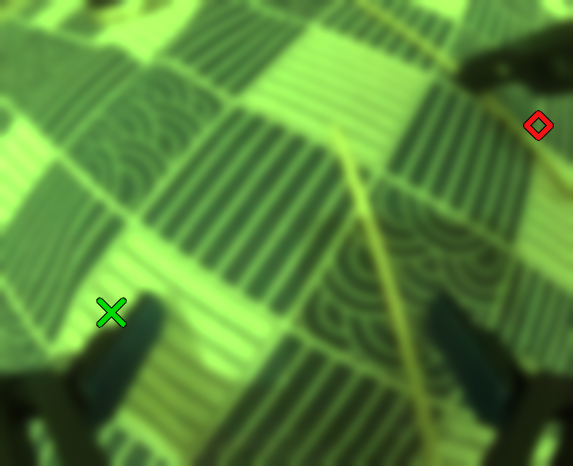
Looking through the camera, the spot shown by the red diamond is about 5.4 inches away.
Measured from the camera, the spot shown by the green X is 4.4 inches away.
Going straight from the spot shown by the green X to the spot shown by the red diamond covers 9.4 inches.
